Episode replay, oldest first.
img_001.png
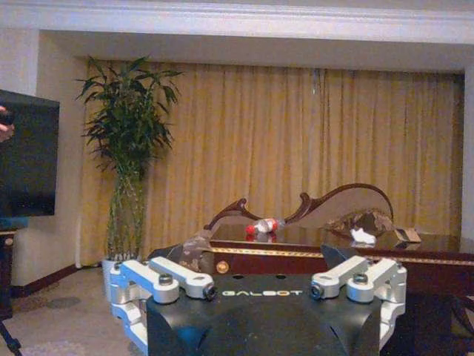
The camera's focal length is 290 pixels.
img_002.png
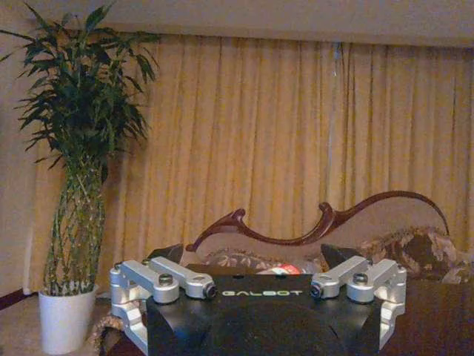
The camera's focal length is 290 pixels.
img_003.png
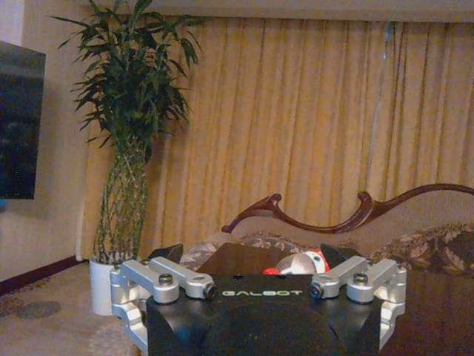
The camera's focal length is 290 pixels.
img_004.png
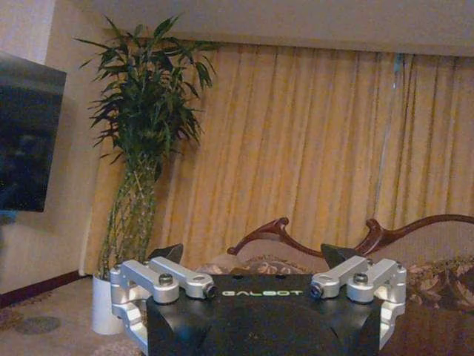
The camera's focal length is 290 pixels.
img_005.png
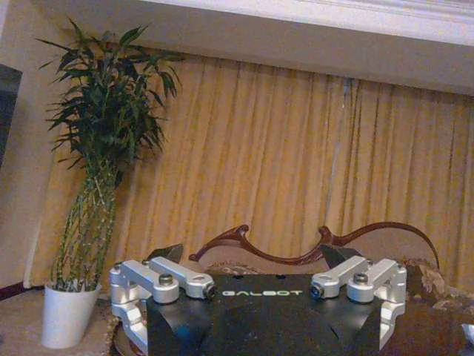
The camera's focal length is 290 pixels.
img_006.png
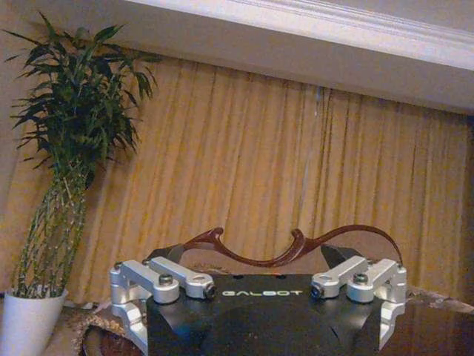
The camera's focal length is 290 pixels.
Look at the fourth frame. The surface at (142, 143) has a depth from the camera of 194 cm.
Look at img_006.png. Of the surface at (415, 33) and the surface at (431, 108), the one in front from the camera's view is the surface at (415, 33).
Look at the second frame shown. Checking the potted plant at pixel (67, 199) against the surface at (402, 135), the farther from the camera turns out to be the surface at (402, 135).
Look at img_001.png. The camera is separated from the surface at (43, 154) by 230 cm.
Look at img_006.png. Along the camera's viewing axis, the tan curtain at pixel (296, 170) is 265 cm out.
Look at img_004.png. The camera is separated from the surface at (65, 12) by 215 cm.
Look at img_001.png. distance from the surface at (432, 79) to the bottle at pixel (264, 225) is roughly 311 cm
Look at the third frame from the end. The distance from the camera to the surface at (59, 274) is 247 cm.
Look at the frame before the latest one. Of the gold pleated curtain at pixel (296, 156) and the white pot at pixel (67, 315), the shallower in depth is the white pot.
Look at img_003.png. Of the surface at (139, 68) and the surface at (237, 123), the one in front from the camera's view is the surface at (139, 68).
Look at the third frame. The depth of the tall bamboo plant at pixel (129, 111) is 184 cm.
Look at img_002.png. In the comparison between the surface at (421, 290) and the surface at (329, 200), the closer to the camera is the surface at (421, 290).
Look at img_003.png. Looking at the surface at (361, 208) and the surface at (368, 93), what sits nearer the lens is the surface at (361, 208).
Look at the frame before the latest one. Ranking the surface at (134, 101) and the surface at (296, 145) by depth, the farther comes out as the surface at (296, 145).
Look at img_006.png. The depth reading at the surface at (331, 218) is 264 cm.
